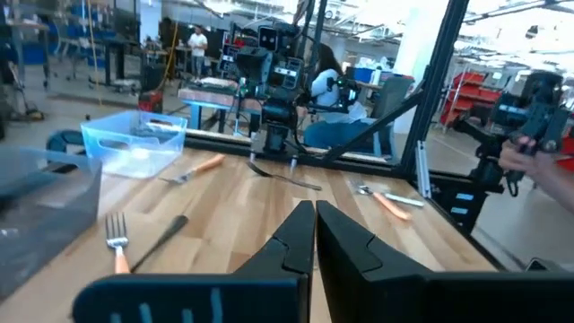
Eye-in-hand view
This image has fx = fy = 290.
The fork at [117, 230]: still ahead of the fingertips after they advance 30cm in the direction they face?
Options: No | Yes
No
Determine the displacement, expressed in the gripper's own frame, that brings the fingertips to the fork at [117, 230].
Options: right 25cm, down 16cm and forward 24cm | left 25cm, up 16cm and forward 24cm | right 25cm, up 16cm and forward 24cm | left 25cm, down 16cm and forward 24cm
left 25cm, down 16cm and forward 24cm
